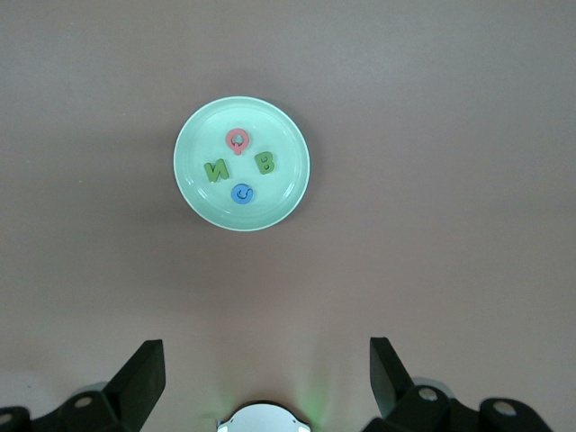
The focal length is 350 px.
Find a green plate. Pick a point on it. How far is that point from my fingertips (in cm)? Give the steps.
Where the fingertips would meet: pixel (267, 344), depth ~ 16.4 cm
Green plate: pixel (240, 152), depth ~ 51.7 cm
Forward = object depth - fingertip depth = 51.7 - 16.4 = 35.3 cm
Right of the fingertips ~ -6.2 cm
Down from the fingertips ~ -15.6 cm
Straight-line distance = sqrt(forward**2 + right**2 + down**2) = sqrt(35.3**2 + (-6.2)**2 + (-15.6)**2) = 39.1 cm
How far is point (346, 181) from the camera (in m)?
0.537
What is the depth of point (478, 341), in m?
0.632
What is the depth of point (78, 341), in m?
0.639
